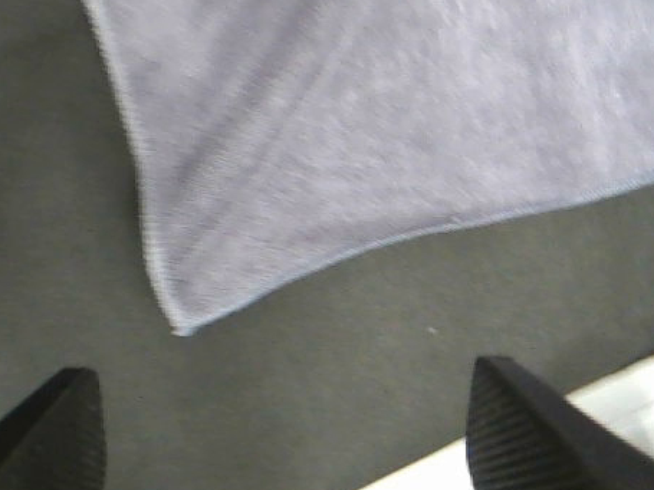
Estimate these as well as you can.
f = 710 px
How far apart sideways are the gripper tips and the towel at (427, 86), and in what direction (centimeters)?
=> right by 6.8 centimeters
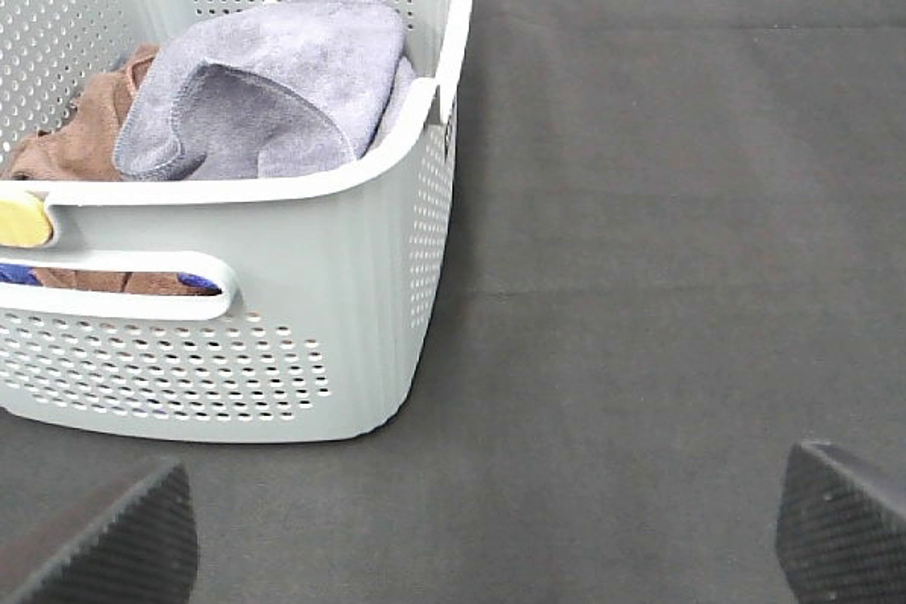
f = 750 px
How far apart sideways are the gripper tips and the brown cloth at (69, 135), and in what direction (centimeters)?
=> left by 24.3 centimeters
